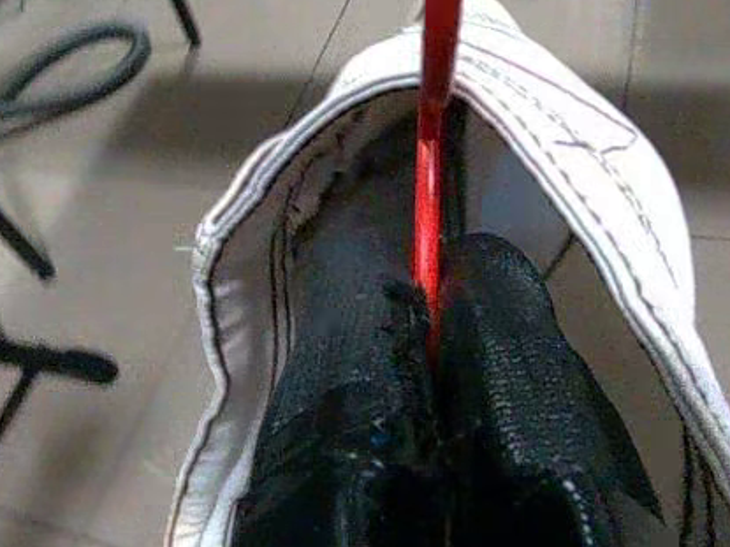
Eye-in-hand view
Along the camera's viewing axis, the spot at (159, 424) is 899 mm out.
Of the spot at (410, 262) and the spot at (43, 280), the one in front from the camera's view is the spot at (410, 262).
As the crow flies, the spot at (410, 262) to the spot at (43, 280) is 1103 mm.
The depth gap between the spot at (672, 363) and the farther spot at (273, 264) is 43 mm.
